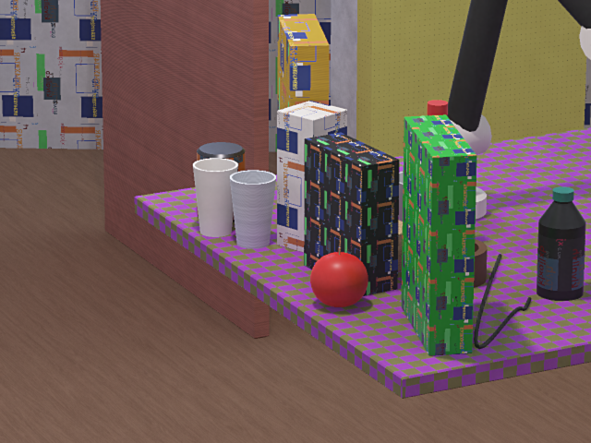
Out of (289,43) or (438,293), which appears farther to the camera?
(289,43)

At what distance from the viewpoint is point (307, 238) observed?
400.0 cm

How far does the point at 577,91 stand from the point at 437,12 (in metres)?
0.422

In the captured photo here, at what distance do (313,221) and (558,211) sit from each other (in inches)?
14.32

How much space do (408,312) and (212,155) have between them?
0.517 meters

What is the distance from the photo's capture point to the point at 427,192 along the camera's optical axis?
143.19 inches

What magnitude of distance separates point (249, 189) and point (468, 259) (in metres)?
0.517

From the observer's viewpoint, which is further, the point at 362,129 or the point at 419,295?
the point at 362,129

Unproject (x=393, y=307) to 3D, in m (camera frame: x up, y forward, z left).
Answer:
(-0.121, 3.855, -0.138)

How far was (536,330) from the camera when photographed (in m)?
3.770

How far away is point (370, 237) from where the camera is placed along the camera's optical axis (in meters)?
3.877

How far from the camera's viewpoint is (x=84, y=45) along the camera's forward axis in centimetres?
727.4

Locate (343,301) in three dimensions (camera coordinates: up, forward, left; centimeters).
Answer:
(-11.1, 382.7, -6.6)

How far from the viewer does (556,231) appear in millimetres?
3852

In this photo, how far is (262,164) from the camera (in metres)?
5.894

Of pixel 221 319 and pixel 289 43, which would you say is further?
pixel 221 319

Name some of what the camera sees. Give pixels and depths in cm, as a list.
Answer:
- cup (214, 196): 411.8 cm

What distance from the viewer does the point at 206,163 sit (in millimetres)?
4161
